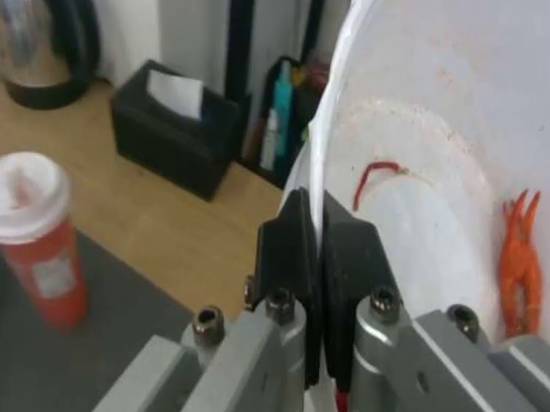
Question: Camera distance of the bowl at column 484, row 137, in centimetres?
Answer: 21.5 cm.

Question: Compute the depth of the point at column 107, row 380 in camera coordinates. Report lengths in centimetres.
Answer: 47.7 cm.

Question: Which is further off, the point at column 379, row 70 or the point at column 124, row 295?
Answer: The point at column 124, row 295.

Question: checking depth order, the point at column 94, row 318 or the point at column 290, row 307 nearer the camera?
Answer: The point at column 290, row 307.

